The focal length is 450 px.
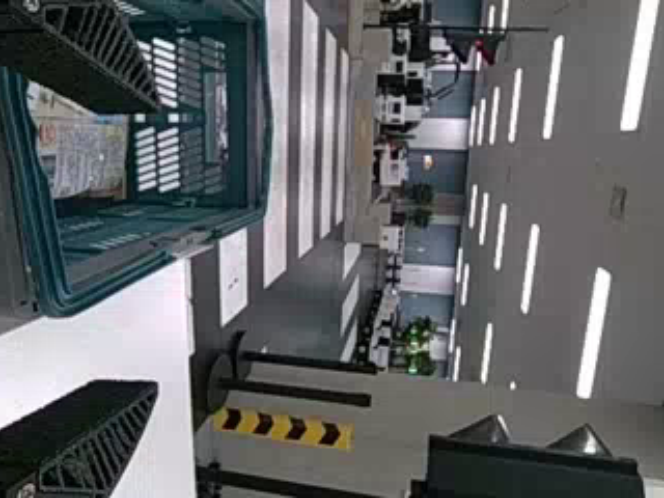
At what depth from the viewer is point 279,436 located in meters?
2.439

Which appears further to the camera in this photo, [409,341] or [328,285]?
[409,341]

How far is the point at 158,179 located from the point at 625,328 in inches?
151.66

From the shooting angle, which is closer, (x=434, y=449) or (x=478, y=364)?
(x=434, y=449)

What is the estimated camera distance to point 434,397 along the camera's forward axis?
111.71 inches

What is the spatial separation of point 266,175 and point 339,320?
6.438 meters

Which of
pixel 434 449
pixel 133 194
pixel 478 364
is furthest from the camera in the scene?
pixel 478 364

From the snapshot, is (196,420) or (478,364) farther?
(478,364)

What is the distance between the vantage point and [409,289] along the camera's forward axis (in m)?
11.906

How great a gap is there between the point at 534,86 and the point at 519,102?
858 mm

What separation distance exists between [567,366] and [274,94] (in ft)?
12.514

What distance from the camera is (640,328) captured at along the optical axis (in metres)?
3.200

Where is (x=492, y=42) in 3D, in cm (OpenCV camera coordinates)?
(204.7, -263.2, 569.0)

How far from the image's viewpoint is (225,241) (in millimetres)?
2550

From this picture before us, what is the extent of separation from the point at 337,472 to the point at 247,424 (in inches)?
21.86

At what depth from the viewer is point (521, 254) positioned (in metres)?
6.740

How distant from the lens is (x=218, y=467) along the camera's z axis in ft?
8.490

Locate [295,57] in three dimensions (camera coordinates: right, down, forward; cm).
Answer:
(-29.2, -155.1, 361.3)

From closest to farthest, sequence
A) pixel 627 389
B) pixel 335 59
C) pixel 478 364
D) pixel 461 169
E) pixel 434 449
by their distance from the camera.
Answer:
pixel 434 449, pixel 627 389, pixel 335 59, pixel 478 364, pixel 461 169

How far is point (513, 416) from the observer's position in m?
2.656

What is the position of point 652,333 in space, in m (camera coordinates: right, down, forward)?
(2.176, 0.571, 3.037)

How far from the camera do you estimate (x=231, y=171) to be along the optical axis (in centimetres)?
45.7

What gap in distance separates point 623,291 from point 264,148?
151.06 inches
